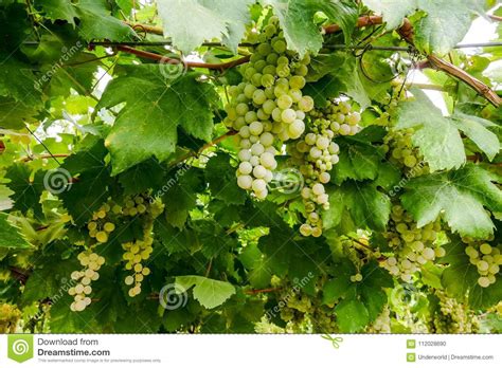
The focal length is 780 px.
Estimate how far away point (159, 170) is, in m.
1.091
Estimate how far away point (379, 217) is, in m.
1.060
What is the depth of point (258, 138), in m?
0.959
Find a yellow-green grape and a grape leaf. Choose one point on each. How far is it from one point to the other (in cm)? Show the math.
Yellow-green grape: pixel (267, 106), depth ≈ 94.8 cm
Grape leaf: pixel (155, 113), depth ≈ 95.0 cm
Offset in the image plane ≈ 13.8 cm
Depth offset = 95.0 - 94.8 = 0.2 cm
Total distance = √(offset in the image plane² + depth offset²) = √(13.8² + 0.2²) = 13.8 cm
